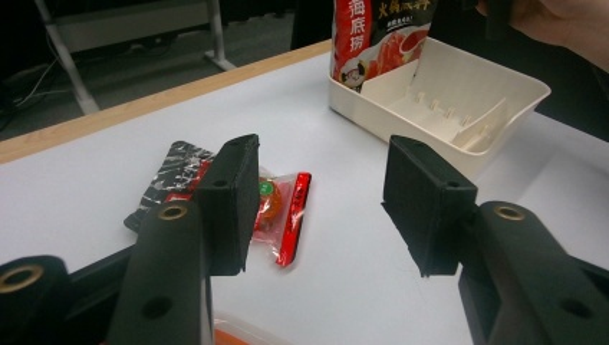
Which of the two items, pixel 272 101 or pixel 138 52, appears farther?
pixel 138 52

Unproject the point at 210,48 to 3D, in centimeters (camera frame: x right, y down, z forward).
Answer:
(-61.3, -82.0, 205.4)

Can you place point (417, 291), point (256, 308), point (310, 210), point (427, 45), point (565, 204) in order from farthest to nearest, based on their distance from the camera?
point (427, 45)
point (565, 204)
point (310, 210)
point (417, 291)
point (256, 308)

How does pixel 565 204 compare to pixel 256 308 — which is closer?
pixel 256 308

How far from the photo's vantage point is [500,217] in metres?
0.071

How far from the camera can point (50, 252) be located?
263 millimetres

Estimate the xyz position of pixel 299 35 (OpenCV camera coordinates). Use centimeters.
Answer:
(-1.7, -68.2, 155.0)

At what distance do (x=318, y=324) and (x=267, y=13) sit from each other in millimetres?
2618

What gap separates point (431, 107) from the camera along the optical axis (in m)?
0.460

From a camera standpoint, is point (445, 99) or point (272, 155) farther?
point (445, 99)

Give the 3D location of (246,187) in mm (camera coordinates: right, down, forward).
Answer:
(-16, 5, 91)

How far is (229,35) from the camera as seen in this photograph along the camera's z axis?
2196 millimetres

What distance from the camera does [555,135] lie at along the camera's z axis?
1.462 feet

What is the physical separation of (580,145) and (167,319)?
1.846 feet

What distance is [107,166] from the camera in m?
0.340

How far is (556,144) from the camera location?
430mm

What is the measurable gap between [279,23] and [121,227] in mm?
2483

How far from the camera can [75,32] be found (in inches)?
53.57

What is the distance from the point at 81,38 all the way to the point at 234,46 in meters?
0.902

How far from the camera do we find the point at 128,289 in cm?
5.4

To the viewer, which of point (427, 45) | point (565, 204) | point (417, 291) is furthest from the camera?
point (427, 45)

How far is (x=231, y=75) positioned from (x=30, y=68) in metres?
1.766

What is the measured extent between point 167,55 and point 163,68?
17.3 cm
